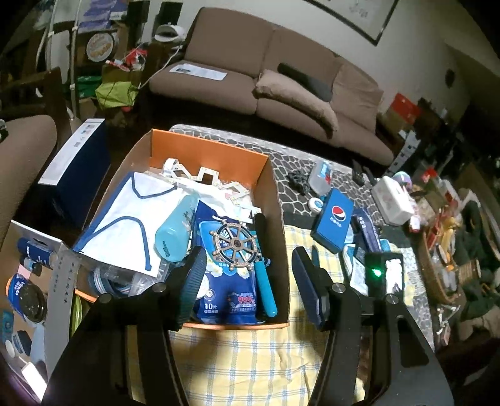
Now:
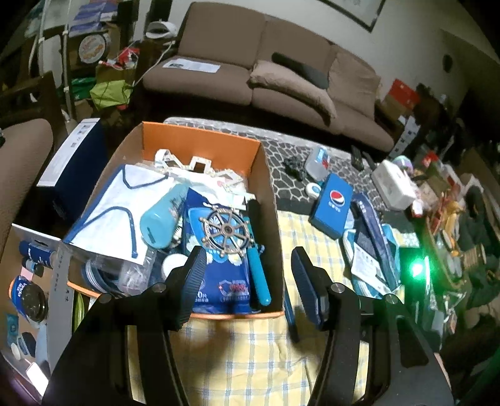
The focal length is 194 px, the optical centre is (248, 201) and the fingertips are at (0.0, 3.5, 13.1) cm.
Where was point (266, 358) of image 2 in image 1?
[267, 366]
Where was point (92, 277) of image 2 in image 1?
[100, 286]
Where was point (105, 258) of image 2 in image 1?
[119, 270]
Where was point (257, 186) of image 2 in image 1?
[263, 199]
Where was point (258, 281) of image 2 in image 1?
[264, 293]
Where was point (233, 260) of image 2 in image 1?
[242, 273]
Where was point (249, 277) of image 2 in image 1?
[256, 289]
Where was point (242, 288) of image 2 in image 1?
[249, 300]
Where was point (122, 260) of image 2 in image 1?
[134, 272]
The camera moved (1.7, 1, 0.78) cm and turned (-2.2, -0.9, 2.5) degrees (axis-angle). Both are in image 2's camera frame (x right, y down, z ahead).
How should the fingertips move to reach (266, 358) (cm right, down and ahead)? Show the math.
In image 1: (267, 366)
Lens distortion: too large to triangulate
Estimated depth ≈ 20.4 cm
Right of the camera ≈ 2.5 cm
Down from the camera ≈ 22.1 cm
Offset = (right, down, depth) − fingertips = (2.5, 22.1, 20.4) − (0.0, 3.5, 13.1) = (2.5, 18.6, 7.3) cm
Would closing now pinch that exact spot? no
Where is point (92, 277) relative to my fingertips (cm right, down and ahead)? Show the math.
In image 1: (100, 286)
Lens distortion: too large to triangulate
Estimated depth ≈ 14.6 cm
Right of the camera ≈ -16.9 cm
Down from the camera ≈ 8.3 cm
Offset = (right, down, depth) − fingertips = (-16.9, 8.3, 14.6) − (0.0, 3.5, 13.1) = (-16.9, 4.8, 1.5) cm
Would closing now pinch that exact spot? no
